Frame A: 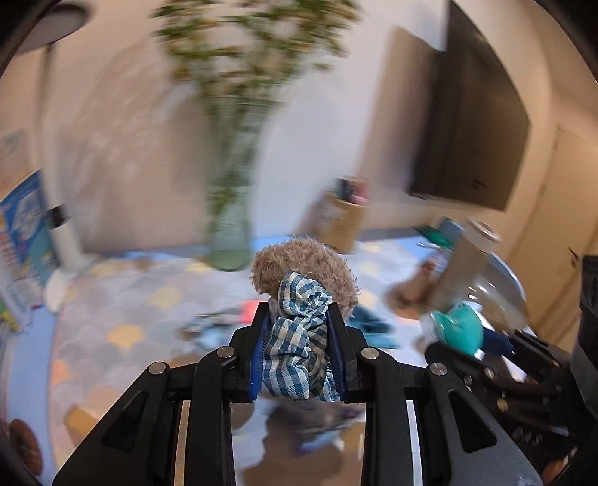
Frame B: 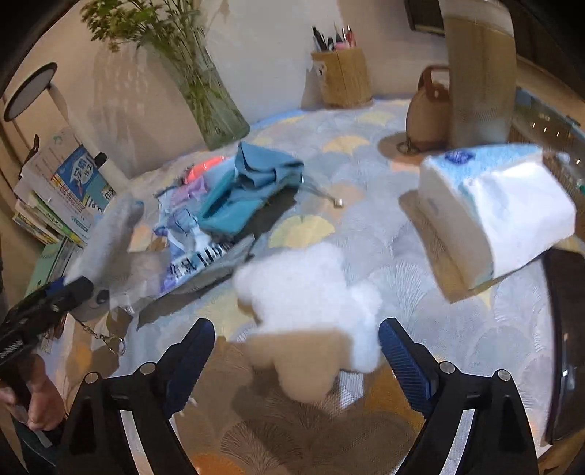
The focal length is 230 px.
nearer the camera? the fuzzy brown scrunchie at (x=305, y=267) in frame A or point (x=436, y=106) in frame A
The fuzzy brown scrunchie at (x=305, y=267) in frame A.
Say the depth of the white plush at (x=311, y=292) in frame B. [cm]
14.1 cm.
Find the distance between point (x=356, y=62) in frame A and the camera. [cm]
33.3 cm.
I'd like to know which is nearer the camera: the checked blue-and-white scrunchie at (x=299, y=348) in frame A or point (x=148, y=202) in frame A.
The checked blue-and-white scrunchie at (x=299, y=348) in frame A.
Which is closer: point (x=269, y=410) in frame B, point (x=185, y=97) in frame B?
Point (x=269, y=410) in frame B.
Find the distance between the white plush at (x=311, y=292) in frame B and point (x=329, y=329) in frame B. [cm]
2.7 cm.
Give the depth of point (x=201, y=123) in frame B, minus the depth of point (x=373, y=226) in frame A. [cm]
-28.3 cm.
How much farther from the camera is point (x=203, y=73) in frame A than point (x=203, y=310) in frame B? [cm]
4.2 cm.
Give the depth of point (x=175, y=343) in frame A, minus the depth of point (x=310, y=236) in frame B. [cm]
6.2 cm.
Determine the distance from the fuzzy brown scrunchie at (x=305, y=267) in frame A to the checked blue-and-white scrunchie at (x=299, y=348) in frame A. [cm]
3.5 cm.
